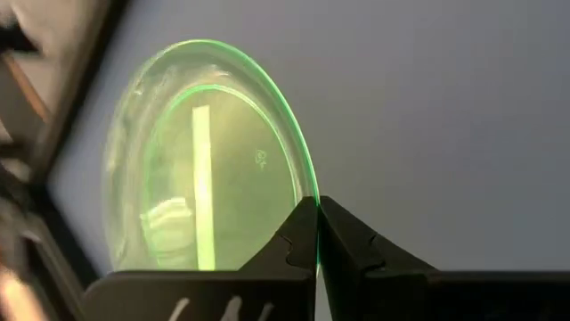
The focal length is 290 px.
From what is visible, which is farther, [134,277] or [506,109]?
[506,109]

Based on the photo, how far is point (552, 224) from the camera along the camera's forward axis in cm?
10.3

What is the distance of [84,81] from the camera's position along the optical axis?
215 mm

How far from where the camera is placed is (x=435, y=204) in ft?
0.391

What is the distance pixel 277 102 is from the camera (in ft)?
0.471

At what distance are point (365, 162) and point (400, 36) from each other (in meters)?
0.056

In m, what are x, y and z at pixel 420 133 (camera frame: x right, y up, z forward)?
(0.056, 0.013, 0.120)

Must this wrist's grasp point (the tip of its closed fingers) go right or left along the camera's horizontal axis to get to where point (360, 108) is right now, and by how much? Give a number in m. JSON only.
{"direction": "right", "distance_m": 0.023}

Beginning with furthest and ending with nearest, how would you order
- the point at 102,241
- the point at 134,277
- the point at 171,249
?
1. the point at 102,241
2. the point at 171,249
3. the point at 134,277

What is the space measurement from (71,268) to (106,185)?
0.073 m

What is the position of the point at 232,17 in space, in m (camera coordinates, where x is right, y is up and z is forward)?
(-0.030, 0.080, 0.158)

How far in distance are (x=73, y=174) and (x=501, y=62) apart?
0.278 m

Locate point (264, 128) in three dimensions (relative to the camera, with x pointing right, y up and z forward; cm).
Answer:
(-1.1, 1.7, 13.9)

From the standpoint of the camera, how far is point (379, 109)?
127 mm

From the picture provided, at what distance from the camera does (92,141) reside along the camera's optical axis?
21.2cm

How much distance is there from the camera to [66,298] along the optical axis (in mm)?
211

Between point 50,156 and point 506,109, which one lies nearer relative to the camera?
point 506,109

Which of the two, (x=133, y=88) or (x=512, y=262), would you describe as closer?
(x=512, y=262)

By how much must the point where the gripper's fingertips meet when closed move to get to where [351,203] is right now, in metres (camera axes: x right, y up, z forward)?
(0.020, 0.000, 0.025)

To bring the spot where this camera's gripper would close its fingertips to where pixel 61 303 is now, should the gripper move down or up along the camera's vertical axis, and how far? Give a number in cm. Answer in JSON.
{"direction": "down", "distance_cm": 8.6}

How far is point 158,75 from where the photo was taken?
17.9cm

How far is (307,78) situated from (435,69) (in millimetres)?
56

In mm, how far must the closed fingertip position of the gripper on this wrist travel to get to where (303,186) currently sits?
27

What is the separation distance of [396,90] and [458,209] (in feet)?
0.182

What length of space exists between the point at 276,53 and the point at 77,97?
17.0cm

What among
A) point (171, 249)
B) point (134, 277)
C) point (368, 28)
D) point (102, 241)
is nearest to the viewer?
point (134, 277)

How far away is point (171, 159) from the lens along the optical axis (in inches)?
6.67
